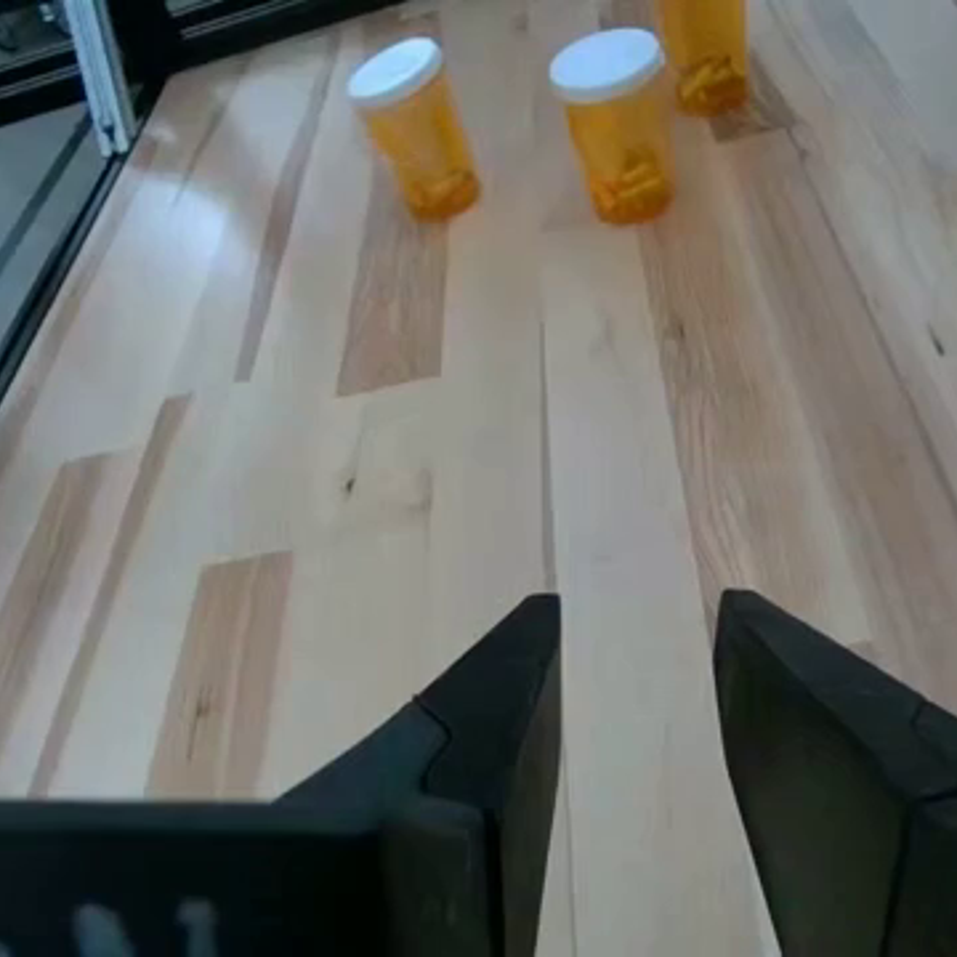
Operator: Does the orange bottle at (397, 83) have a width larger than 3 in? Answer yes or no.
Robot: No.
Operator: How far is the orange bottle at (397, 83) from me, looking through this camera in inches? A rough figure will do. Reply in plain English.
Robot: Relative to the camera, the orange bottle at (397, 83) sits at a depth of 15 in.
